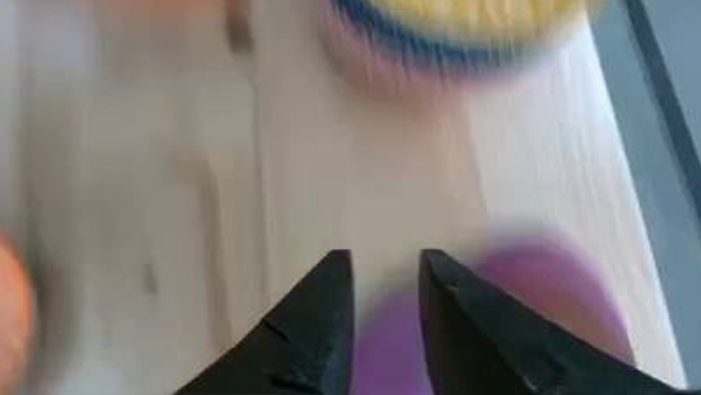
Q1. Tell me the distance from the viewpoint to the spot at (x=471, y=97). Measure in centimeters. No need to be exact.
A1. 29

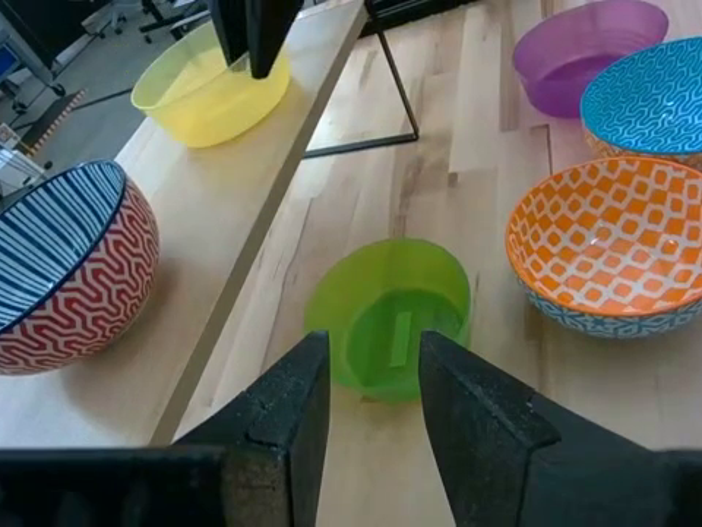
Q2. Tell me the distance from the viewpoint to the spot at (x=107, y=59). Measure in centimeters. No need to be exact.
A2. 423

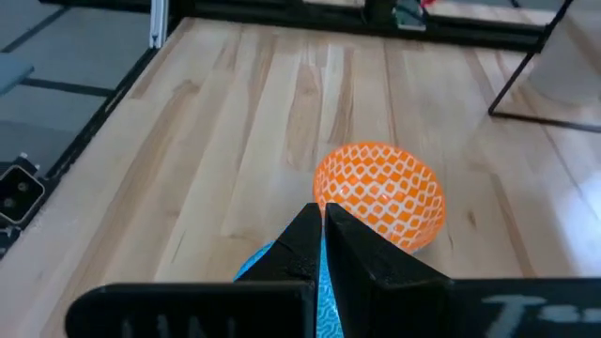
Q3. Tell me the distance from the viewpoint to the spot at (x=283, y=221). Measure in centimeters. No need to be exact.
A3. 31

